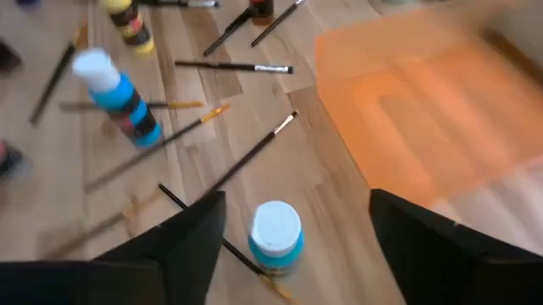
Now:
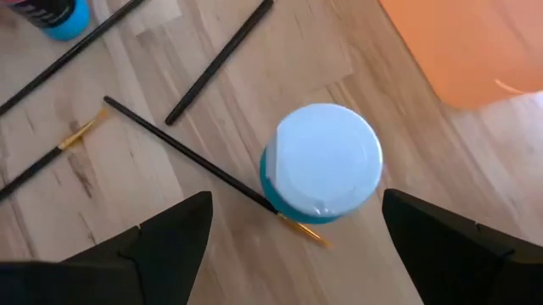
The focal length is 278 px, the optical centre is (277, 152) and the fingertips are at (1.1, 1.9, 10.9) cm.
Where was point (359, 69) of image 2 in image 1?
[327, 182]
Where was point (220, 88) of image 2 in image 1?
[233, 185]
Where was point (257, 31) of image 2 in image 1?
[263, 152]
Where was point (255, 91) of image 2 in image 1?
[256, 189]
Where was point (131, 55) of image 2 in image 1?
[180, 158]
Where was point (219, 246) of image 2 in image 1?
[217, 297]
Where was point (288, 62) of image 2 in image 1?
[280, 172]
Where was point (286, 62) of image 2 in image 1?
[279, 172]
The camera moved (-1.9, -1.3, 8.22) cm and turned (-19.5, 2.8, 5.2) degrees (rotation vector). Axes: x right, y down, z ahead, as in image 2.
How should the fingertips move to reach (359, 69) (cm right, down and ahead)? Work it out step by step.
In image 1: (327, 182)
Lens distortion: small
Corrected for the turn = (327, 182) rotated by (19.5, -2.8, -5.2) degrees = (312, 82)
Shift in x = 312 - 359 = -47 px
Pixels from centre = 312 - 277 = 35 px
Depth = (focal length * move right - pixels from centre * move ahead) / shift = (278 * (-1.9) - 35 * 8.22) / (-47) = (-528.2 - 287.7) / (-47) = -815.9 / (-47) = 17.4 cm
Right of the camera = (x - centre x) * depth / focal length = (359 - 277) * 17.4 / 278 = 5.1 cm
Down from the camera = (y - centre y) * depth / focal length = (69 - 152) * 17.4 / 278 = -5.2 cm
Offset = (right, down, depth) - fingertips = (5.1, -5.2, 17.4) - (1.1, 1.9, 10.9) = (4.0, -7.1, 6.5) cm
If I closed now, would that point be between the fingertips? no
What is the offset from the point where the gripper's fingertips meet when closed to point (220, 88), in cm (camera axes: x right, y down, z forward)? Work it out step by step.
In image 1: (233, 185)
Lens distortion: small
Corrected for the turn = (233, 185) rotated by (19.5, -2.8, -5.2) degrees = (217, 94)
Shift in y = 94 - 88 = 6 px, too small to triangulate
Estimated depth: about 17.1 cm
Right of the camera = (x - centre x) * depth / focal length = (220 - 277) * 17.1 / 278 = -3.5 cm
Down from the camera = (y - centre y) * depth / focal length = (88 - 152) * 17.1 / 278 = -3.9 cm
Offset = (right, down, depth) - fingertips = (-3.5, -3.9, 17.1) - (1.1, 1.9, 10.9) = (-4.6, -5.8, 6.2) cm
If I closed now, would that point be between the fingertips? no
